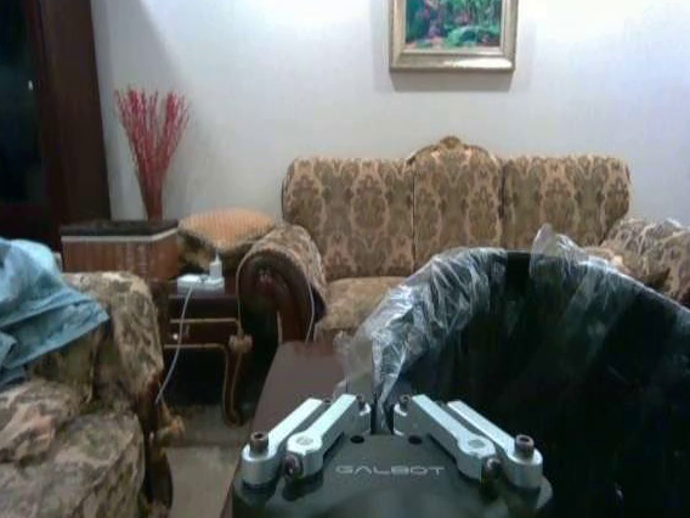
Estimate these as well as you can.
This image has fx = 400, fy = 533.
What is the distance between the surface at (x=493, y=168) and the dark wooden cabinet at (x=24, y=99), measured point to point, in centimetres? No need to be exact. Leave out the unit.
247
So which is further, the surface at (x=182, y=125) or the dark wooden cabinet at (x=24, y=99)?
surface at (x=182, y=125)
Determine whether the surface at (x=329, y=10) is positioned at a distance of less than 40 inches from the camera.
No
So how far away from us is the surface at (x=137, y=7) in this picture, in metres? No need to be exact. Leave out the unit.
2.33
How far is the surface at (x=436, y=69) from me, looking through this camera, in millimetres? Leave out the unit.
2397
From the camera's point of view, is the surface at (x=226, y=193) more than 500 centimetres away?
No
